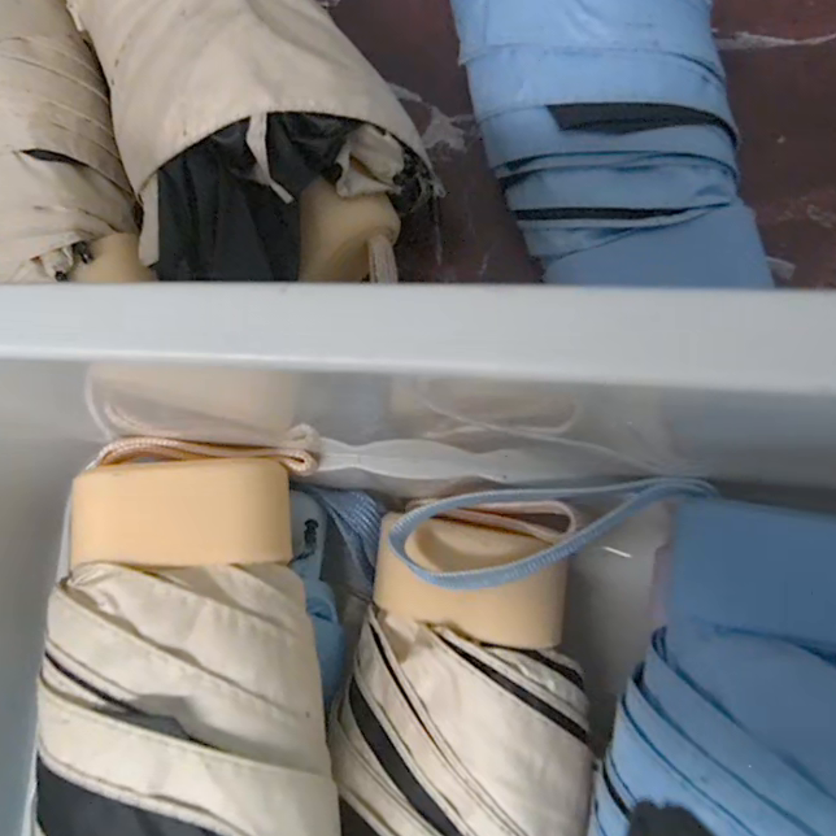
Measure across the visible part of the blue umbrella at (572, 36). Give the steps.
Actual size ≈ 6.6 cm
Opposite edges: (461, 62), (710, 6)
Size in pixels = √((710 - 461)² + (62 - 6)²) = 255 px
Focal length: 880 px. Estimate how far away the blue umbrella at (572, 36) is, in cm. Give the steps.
Distance = focal length × actual size / size in pixels = 880 × 6.6 / 255 = 22.8 cm
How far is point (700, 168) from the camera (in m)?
0.224
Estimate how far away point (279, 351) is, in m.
0.122
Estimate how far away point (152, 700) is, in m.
0.190
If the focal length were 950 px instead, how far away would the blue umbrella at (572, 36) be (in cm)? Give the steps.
Distance = focal length × actual size / size in pixels = 950 × 6.6 / 255 = 24.6 cm
